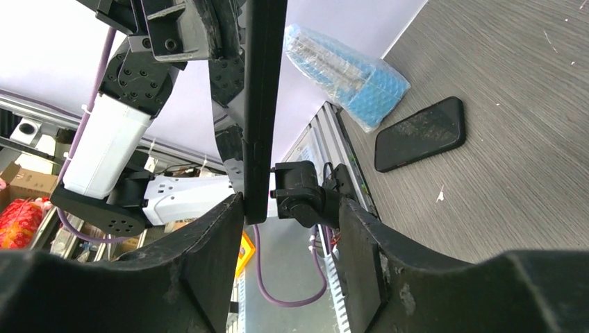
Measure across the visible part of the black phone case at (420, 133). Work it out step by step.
Real span ≈ 14.8 cm
Edges: (375, 151), (465, 117)
Span in the image = √((465 − 375)² + (151 − 117)²) = 96 px
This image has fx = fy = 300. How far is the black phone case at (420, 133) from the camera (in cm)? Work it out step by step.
Distance = focal length × real span ÷ span in the image = 300 × 14.8 ÷ 96 = 46.2 cm
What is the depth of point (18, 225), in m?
2.849
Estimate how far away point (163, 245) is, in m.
0.083
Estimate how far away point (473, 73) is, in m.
0.396
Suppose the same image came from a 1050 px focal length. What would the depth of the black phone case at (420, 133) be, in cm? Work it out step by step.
Distance = focal length × real span ÷ span in the image = 1050 × 14.8 ÷ 96 = 161.9 cm
